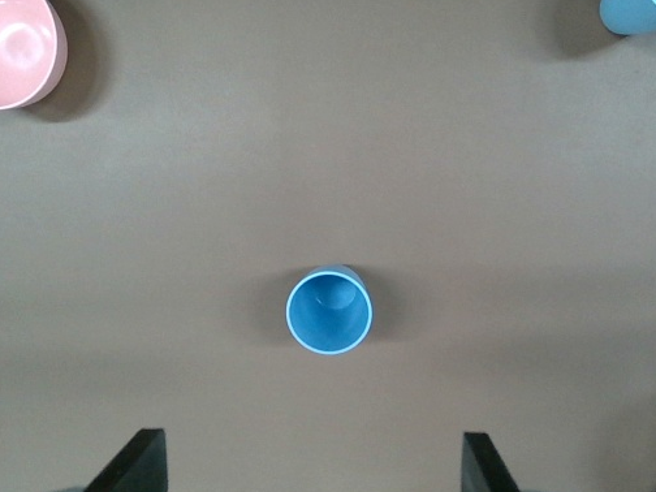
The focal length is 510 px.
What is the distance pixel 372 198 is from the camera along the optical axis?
1.793 ft

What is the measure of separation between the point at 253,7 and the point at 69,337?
1.390 ft

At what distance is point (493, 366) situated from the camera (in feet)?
1.845

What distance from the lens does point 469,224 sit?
0.542 meters

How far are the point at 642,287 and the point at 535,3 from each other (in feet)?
1.065

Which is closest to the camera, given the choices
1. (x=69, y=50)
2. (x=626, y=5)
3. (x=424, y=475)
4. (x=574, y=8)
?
(x=626, y=5)

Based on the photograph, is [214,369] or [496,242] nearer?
[496,242]

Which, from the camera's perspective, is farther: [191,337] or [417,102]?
[191,337]

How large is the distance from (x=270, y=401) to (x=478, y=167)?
0.355 metres

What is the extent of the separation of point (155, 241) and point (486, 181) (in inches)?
14.53

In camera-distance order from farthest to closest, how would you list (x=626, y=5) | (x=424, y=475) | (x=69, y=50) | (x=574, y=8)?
(x=424, y=475) → (x=69, y=50) → (x=574, y=8) → (x=626, y=5)

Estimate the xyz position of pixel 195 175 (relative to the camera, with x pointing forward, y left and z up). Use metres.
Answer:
(0.557, 0.143, 0.077)

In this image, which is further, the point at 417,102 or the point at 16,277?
the point at 16,277

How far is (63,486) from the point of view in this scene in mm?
623

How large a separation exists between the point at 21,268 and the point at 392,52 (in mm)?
478

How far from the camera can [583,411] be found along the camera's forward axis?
0.562m

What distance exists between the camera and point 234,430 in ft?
1.957

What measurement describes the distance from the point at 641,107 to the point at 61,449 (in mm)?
768

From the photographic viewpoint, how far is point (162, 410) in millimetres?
600

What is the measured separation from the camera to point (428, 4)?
516 millimetres

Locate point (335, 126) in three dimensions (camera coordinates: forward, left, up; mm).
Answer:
(539, -8, 126)

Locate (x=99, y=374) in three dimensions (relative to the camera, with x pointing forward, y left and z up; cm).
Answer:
(59.9, 26.8, -15.1)

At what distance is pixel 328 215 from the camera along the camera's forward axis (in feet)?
1.813
